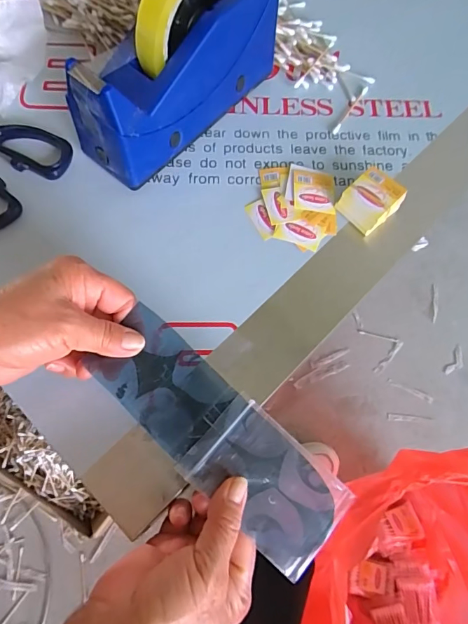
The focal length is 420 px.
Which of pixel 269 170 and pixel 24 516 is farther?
pixel 24 516

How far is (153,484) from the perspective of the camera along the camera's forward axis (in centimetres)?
29.9

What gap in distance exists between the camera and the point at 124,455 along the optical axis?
304 mm

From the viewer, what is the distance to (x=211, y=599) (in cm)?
22.8

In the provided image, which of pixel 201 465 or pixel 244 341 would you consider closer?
pixel 201 465

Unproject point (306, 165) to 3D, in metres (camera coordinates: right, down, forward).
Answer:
(0.070, -0.141, 0.403)

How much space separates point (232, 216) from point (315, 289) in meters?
0.102

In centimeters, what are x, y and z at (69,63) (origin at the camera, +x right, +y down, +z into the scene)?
(-12.1, -18.3, 30.9)

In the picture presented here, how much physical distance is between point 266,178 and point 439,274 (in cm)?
63.9

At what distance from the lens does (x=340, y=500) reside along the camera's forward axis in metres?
0.278

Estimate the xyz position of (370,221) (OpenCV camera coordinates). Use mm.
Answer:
(120, -80, 369)

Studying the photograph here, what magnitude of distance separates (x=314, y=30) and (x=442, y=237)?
0.606 meters

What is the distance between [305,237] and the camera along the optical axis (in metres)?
0.373

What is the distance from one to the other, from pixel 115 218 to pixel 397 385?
0.634 meters

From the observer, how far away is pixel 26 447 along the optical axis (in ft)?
2.164

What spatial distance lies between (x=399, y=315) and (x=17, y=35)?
756mm

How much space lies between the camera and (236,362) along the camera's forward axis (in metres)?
0.333

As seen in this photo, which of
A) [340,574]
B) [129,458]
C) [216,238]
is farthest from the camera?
[340,574]

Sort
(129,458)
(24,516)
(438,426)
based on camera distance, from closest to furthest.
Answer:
(129,458) < (24,516) < (438,426)

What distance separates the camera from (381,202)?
364mm

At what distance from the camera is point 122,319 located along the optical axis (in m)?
0.293

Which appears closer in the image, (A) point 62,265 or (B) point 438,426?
(A) point 62,265

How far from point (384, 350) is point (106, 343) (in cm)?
67.4
